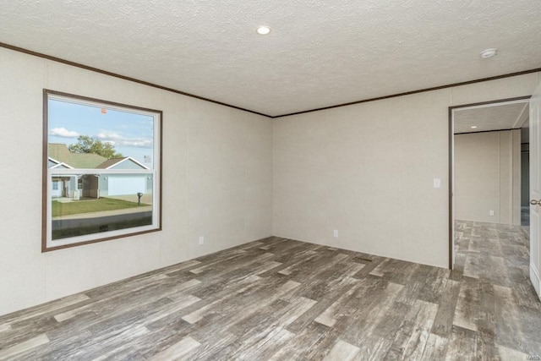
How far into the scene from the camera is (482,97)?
351 cm

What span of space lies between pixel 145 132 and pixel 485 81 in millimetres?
4440

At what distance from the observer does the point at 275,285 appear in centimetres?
325

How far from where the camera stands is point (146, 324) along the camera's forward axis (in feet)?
7.88

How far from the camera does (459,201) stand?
7.67 m

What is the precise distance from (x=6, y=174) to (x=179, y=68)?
195cm

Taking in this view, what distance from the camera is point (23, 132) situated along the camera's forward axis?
105 inches

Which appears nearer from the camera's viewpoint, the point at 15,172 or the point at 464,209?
the point at 15,172

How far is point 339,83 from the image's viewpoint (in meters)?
3.64

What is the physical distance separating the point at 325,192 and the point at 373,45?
284 cm

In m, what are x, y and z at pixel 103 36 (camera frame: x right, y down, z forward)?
(-1.45, -1.25, 2.40)

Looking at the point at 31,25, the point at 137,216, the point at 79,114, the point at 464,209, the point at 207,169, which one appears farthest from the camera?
the point at 464,209

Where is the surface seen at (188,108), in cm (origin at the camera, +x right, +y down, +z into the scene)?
(-122, -107, 412)

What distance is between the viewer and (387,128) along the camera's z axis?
429 cm

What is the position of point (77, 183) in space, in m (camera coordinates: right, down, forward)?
(-2.15, 0.03, 3.08)

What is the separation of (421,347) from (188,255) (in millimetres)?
3135

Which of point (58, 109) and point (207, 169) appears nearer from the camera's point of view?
point (58, 109)

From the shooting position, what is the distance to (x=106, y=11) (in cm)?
203

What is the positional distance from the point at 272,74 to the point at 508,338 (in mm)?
3335

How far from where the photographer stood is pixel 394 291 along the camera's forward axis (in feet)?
10.1

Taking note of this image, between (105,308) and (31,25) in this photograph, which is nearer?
(31,25)

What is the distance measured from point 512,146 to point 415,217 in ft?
16.5

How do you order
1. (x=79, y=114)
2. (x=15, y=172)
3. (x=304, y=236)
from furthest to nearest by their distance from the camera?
(x=304, y=236), (x=79, y=114), (x=15, y=172)
